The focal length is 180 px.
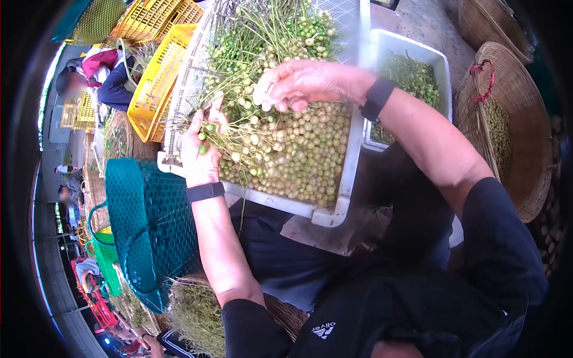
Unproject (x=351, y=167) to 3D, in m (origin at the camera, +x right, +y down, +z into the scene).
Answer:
(0.111, -0.016, 0.328)

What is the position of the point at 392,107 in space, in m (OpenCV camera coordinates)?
(0.121, -0.082, 0.184)

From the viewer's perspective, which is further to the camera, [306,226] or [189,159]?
[306,226]

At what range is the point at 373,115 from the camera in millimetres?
214

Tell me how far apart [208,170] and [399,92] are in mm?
293

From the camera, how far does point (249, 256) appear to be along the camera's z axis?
0.318 m

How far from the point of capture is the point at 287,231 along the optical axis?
74.8 centimetres

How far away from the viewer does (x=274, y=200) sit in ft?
1.269

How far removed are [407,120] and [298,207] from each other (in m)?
0.263

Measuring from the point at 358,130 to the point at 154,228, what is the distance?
0.613 metres

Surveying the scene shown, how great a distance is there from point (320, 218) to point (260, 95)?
23.7 cm

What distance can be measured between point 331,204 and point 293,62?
27.1cm

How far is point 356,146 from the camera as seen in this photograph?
319mm

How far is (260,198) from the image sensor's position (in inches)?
15.57

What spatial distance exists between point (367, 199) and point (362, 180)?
0.077m

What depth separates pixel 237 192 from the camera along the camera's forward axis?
0.415 metres

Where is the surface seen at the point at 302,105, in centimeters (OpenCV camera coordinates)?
(1.5, -9.8, 24.3)

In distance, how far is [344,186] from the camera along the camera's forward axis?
1.101 ft

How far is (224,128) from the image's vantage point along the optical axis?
280 millimetres
